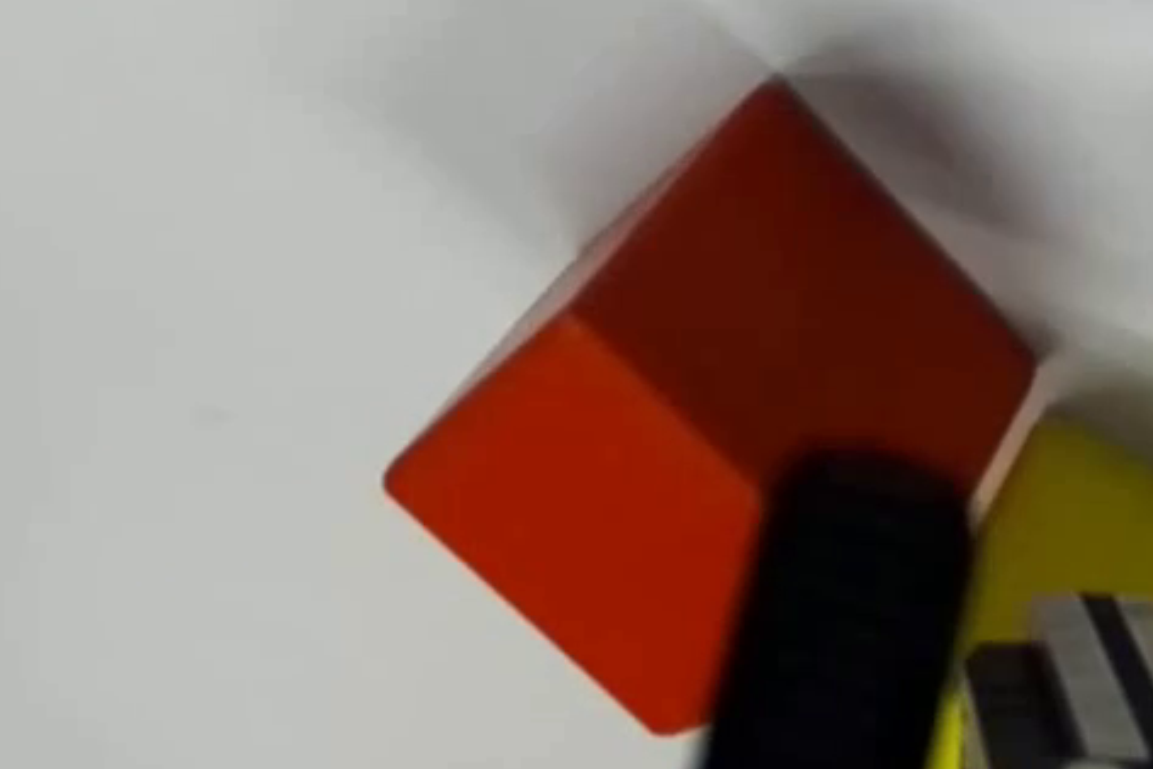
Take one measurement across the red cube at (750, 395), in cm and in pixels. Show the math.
Actual span ≈ 6.9 cm
Edges: (523, 617), (921, 230)
Span in the image = √((921 - 523)² + (617 - 230)²) = 555 px
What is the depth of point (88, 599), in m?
0.377
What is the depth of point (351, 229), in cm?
25.4
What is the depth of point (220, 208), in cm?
26.4
